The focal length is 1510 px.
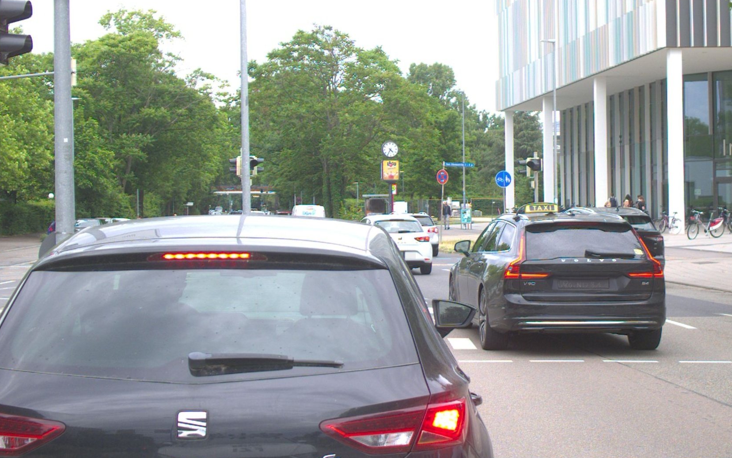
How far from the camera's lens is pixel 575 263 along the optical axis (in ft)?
47.4

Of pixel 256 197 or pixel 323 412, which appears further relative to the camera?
pixel 256 197

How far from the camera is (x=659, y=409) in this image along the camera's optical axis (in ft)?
37.1

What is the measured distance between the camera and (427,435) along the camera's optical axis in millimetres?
4151

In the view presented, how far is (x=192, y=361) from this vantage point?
4135mm

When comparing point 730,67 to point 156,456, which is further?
point 730,67

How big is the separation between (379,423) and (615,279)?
34.4 ft

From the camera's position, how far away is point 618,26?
2983 inches

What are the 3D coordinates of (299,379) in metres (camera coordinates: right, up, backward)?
(-0.18, -0.42, -4.20)

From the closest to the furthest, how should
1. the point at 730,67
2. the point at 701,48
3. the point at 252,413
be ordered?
the point at 252,413 < the point at 701,48 < the point at 730,67

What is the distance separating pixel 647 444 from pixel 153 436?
6.05 metres

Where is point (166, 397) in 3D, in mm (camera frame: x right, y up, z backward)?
(-549, -460, -4170)

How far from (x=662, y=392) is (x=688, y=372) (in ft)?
5.73

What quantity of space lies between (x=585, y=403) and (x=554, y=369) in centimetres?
257

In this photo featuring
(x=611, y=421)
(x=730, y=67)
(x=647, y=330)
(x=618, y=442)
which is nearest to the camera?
(x=618, y=442)

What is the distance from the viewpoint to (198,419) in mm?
3982

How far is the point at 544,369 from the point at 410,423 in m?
10.1

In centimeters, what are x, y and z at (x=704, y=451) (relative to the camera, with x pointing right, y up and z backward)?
(212, -138, -948)

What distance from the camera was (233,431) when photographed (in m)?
4.03

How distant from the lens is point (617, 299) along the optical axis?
14469 mm

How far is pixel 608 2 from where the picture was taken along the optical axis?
77929 millimetres

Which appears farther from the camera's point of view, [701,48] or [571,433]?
[701,48]

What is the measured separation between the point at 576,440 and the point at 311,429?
607cm
